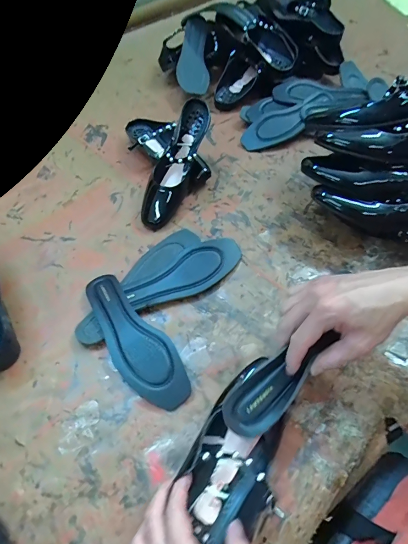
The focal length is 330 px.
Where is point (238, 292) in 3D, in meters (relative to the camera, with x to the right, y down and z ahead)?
(0.054, 0.032, 0.512)

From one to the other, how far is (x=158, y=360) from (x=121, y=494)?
154 millimetres

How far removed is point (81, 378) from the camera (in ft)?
1.476

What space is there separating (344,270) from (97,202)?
1.550ft

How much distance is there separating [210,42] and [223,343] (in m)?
0.813

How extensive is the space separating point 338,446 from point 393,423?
7.7 centimetres

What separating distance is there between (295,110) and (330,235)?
321 mm

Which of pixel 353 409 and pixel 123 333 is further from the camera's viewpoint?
pixel 123 333

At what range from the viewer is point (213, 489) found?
1.204 feet

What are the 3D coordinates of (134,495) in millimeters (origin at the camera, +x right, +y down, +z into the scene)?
(-79, 253, 374)

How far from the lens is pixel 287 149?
0.699 meters

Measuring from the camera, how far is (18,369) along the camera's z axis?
459 millimetres

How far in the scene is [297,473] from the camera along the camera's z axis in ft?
1.234

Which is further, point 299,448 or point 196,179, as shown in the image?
point 196,179

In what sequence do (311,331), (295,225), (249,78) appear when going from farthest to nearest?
(249,78) → (295,225) → (311,331)

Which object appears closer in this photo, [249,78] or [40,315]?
[40,315]

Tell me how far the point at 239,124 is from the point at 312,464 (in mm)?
681

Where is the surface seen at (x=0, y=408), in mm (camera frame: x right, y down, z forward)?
(-267, 179, 432)

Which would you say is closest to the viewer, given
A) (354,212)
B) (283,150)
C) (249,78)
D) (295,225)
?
(354,212)

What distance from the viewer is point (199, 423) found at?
1.353 ft

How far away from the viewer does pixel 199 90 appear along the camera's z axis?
0.793m

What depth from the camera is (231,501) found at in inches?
14.18

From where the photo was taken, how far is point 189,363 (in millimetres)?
455
